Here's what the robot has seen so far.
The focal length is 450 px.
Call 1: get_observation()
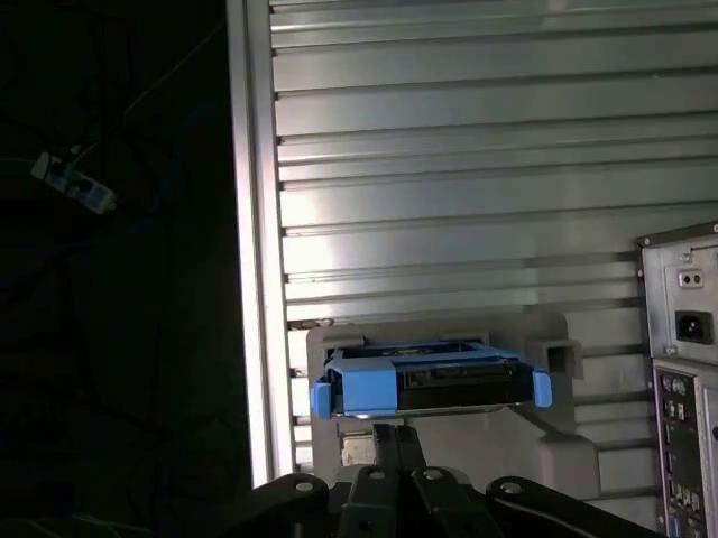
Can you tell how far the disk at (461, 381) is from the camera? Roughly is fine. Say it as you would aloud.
Two hundred nineteen millimetres
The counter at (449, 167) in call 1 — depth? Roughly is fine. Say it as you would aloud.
Three hundred eighty-two millimetres
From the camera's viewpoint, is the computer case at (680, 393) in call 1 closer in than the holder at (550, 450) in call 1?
No
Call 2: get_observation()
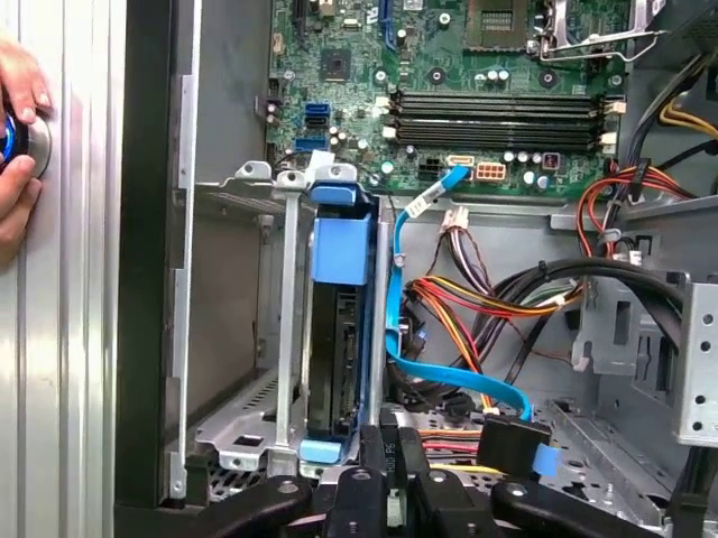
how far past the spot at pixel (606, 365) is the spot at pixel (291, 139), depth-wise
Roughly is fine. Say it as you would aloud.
Fifty-eight millimetres
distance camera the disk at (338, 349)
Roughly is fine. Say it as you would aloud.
One hundred eighty-eight millimetres
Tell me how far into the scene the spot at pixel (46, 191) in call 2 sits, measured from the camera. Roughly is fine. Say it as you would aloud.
Three hundred sixty-seven millimetres
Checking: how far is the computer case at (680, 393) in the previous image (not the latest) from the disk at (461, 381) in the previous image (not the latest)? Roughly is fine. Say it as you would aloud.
Two hundred twenty-nine millimetres
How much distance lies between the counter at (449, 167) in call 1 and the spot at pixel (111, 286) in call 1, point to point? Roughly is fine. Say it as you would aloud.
One thousand one hundred twelve millimetres
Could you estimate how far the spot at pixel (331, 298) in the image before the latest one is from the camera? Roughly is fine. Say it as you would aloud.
Three hundred seventy-six millimetres
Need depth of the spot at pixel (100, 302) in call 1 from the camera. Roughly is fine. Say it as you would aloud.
One thousand one hundred ninety-one millimetres
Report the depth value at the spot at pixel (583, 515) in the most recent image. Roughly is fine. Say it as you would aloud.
Ninety-nine millimetres
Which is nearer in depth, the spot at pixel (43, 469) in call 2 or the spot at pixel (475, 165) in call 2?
The spot at pixel (475, 165) in call 2
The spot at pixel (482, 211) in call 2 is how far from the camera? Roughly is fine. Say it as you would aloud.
Three hundred twenty-one millimetres
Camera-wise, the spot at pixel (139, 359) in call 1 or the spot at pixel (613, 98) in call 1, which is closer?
The spot at pixel (613, 98) in call 1
